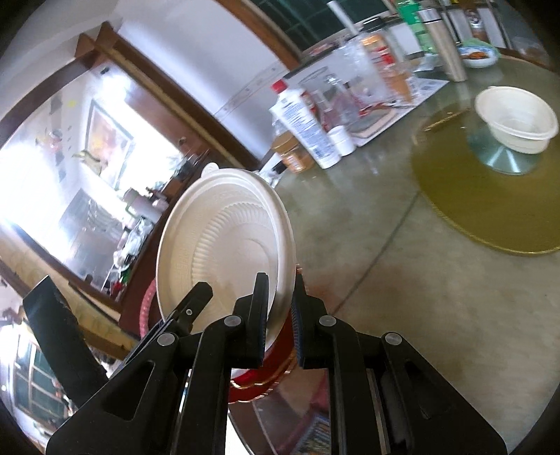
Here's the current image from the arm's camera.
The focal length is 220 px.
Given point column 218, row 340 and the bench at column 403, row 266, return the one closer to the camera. Point column 218, row 340
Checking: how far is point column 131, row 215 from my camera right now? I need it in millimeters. 1066 millimetres
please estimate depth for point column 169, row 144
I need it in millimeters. 1457 millimetres
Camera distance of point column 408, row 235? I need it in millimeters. 239 millimetres
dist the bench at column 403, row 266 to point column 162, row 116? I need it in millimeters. 1669 millimetres
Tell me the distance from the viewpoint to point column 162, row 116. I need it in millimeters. 1257 millimetres
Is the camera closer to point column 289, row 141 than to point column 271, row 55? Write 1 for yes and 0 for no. 1
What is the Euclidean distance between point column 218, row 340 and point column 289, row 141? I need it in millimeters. 391 millimetres
